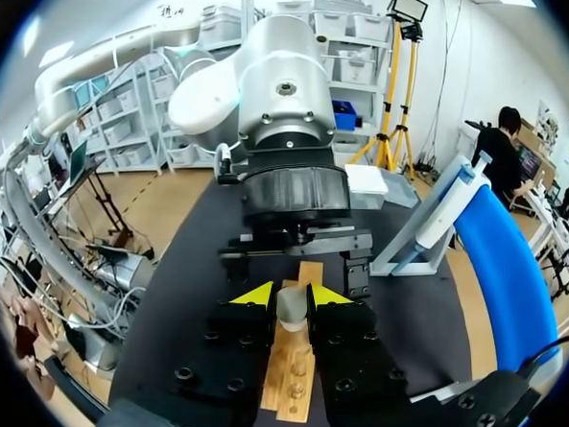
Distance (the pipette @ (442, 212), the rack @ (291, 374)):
263 millimetres
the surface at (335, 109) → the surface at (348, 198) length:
2056 millimetres
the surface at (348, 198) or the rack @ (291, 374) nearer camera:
The surface at (348, 198)
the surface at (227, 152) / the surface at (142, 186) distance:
2640 millimetres
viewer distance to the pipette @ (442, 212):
185 millimetres
